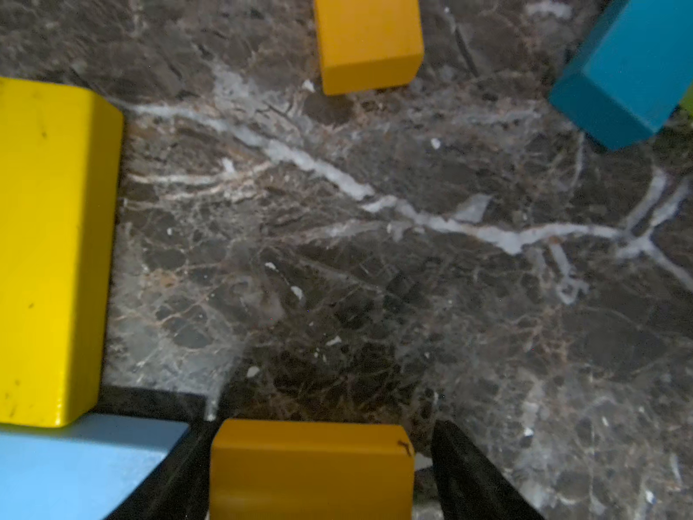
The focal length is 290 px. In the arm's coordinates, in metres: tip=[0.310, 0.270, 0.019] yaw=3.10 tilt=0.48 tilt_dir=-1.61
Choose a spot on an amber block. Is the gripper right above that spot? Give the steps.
Amber block: at (312, 468)
Spot straight below the gripper: (324, 433)
Offset right in the image ≈ -0.003 m
Offset up in the image ≈ -0.001 m
Image right, in the arm's axes = (cos(yaw), sin(yaw)) = (cos(3.10), sin(3.10)) = (-0.999, 0.042)
Image up, in the arm's axes = (-sin(yaw), cos(yaw)) = (-0.042, -0.999)
Move = offset right × image right + offset up × image up = -0.003 × (-0.999, 0.042) + (-0.001) × (-0.042, -0.999) = (0.003, 0.001) m
New position = tip + move = (0.310, 0.270) + (0.003, 0.001) = (0.313, 0.271) m
Distance to move = √(0.003² + 0.001²) = 0.003 m
Lined up (within 0.02 m)? 0.003 < 0.02, so yes
